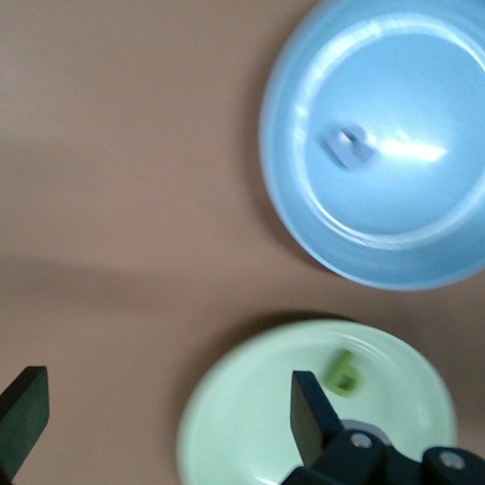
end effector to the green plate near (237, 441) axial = 5.3 inches
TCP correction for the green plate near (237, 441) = right 1.6 inches and down 4.2 inches
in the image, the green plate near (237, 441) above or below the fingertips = below
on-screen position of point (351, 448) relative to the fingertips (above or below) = below
